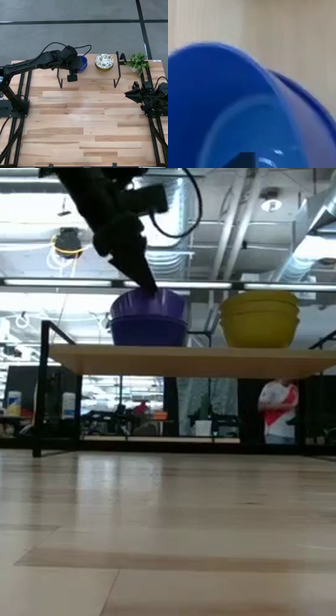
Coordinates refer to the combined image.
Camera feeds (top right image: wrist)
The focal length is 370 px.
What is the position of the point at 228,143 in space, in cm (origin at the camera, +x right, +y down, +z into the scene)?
(-1.2, 3.1, 18.6)

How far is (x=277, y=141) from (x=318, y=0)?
0.315 ft

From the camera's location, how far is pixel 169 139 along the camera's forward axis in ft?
0.62

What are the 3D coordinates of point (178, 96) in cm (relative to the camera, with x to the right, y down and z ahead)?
(-3.6, 0.6, 18.1)

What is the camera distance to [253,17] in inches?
9.40

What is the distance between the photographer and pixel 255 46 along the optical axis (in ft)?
0.76

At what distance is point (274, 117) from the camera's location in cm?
17.0

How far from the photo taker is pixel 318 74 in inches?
8.15

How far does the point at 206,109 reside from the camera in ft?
0.61

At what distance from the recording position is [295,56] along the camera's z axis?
217 millimetres

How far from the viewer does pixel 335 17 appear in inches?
8.35

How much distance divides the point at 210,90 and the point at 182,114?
2.0 cm

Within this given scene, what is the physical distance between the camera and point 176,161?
191 millimetres

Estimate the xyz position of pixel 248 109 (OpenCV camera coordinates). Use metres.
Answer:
(-0.001, 0.013, 0.178)
